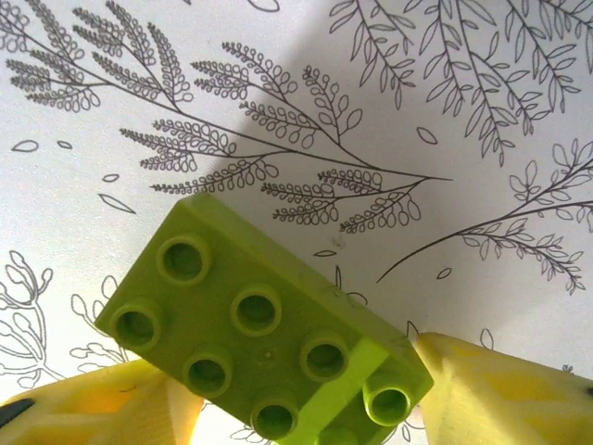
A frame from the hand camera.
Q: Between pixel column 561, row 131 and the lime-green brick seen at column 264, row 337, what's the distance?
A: 8.1 centimeters
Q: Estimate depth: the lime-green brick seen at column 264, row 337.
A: 6.7 centimeters
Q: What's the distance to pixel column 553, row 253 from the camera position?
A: 8.8 centimeters
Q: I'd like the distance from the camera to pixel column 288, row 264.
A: 7.5 centimeters
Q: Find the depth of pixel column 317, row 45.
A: 7.9 centimeters
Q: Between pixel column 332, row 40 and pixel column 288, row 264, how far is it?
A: 5.0 centimeters
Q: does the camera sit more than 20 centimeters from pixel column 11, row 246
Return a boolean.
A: False
